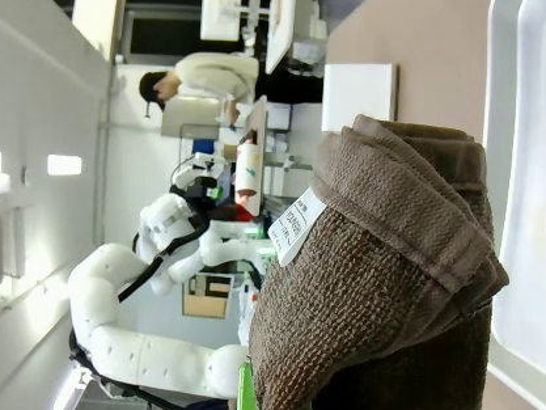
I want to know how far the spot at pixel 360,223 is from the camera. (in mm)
113 mm.
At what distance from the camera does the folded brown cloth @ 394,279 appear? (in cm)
10.9 cm.
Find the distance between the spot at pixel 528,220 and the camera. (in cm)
39.0 cm.
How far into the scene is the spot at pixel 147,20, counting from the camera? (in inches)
216.4 in.
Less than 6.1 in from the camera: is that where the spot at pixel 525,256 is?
No.
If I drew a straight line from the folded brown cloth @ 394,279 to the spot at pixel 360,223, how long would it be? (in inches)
0.6 in.
